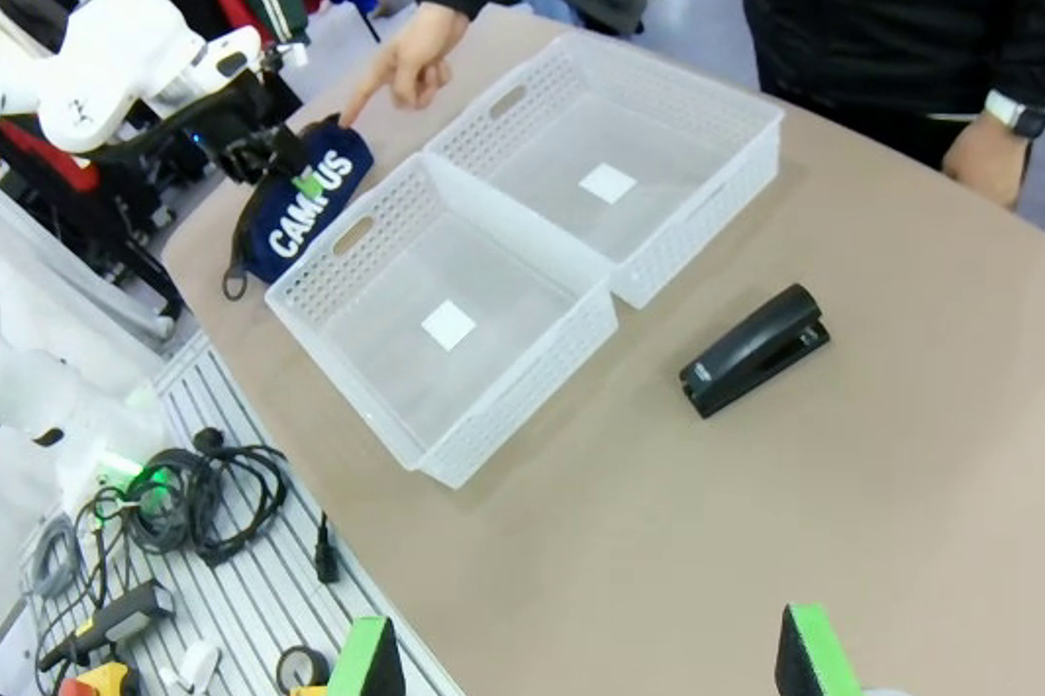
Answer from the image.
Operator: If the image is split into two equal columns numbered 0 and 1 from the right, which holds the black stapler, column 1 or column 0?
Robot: Column 0.
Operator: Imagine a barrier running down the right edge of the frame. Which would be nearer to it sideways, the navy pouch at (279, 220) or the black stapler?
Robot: The black stapler.
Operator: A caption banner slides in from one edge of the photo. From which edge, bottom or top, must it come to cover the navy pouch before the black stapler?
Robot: Top.
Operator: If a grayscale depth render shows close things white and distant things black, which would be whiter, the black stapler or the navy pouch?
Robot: The black stapler.
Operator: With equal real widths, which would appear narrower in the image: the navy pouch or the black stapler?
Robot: The navy pouch.
